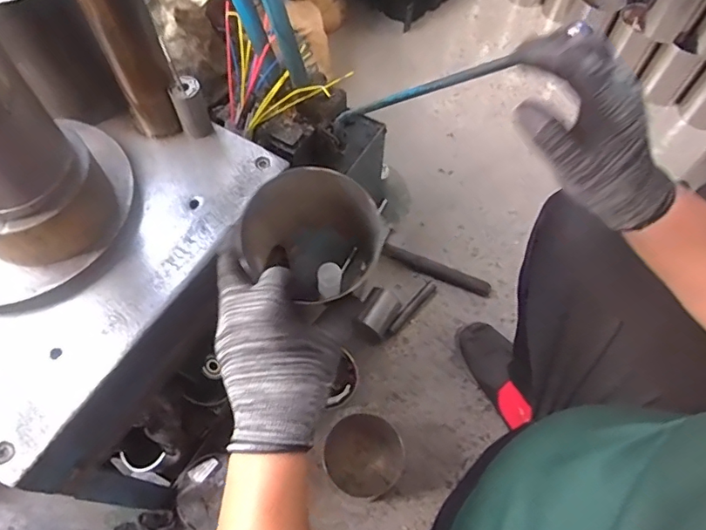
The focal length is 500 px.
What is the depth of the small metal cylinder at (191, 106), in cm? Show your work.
Opposite edges: (180, 76), (201, 138)
Physical size ≈ 8.4 cm
Size in pixels = sqrt((201 - 180)^2 + (138 - 76)^2) = 65 px
Depth = focal length * physical size / size in pixels = 500 * 8.4 / 65 = 64.6 cm
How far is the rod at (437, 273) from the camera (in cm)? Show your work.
Opposite edges: (382, 250), (491, 291)
Physical size ≈ 24.5 cm
Size in pixels = sqrt((491 - 382)^2 + (291 - 250)^2) = 116 px
Depth = focal length * physical size / size in pixels = 500 * 24.5 / 116 = 105.6 cm
